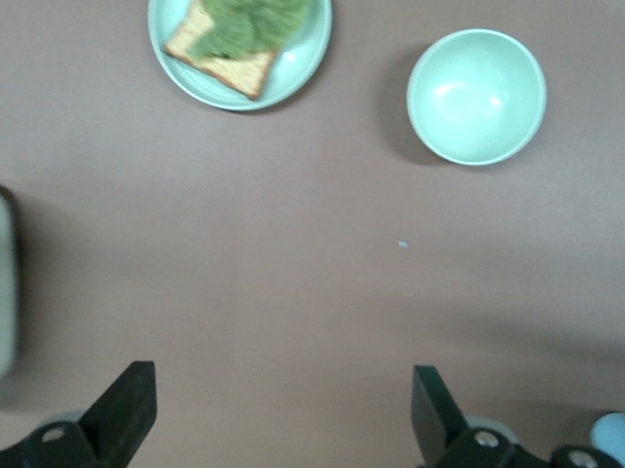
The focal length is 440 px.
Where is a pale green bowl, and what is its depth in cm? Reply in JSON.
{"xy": [478, 84], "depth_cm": 47.6}
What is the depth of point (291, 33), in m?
0.47
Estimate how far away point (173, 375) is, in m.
0.54
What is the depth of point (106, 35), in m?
0.51
